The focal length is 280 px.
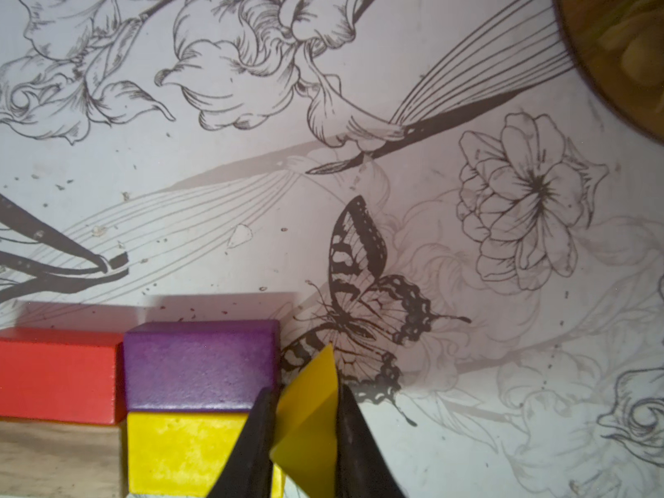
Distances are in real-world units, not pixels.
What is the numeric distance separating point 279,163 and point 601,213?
0.128m

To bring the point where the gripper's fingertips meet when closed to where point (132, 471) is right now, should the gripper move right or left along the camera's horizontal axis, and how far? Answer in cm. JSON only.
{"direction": "left", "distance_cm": 6.9}

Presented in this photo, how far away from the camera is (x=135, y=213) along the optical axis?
0.114m

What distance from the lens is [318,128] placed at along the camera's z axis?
115 millimetres

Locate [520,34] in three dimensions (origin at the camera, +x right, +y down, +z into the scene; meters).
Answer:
(0.073, -0.079, 0.117)

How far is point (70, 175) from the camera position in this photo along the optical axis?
0.112 m

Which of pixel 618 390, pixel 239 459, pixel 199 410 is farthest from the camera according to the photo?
pixel 618 390

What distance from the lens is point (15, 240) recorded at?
0.112 meters

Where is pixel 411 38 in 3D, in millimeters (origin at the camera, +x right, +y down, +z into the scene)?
(31, -79, 115)

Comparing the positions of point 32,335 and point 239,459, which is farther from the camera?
point 32,335

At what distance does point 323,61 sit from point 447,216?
0.078 m

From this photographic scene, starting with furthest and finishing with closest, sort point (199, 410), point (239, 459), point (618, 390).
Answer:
point (618, 390) → point (199, 410) → point (239, 459)

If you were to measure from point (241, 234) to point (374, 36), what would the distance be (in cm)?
9.3

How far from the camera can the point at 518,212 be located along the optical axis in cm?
11.9

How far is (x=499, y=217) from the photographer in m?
0.119

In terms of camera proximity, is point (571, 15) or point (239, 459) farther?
point (571, 15)

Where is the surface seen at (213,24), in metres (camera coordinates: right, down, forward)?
(-0.050, -0.088, 0.112)

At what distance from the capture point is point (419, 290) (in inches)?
4.70

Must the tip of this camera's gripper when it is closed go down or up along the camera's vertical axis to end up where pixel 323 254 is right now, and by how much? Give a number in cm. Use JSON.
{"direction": "up", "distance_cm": 4.7}

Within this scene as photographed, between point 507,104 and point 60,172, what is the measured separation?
19.1 cm

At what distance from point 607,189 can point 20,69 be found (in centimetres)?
25.1

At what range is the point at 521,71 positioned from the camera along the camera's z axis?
0.385 ft

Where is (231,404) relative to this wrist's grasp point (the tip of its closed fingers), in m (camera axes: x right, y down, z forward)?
(-0.029, 0.006, 0.008)

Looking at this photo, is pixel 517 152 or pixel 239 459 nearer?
pixel 239 459

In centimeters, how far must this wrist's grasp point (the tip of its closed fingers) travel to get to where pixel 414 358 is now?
5.0

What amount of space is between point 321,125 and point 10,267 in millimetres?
152

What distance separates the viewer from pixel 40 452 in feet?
0.333
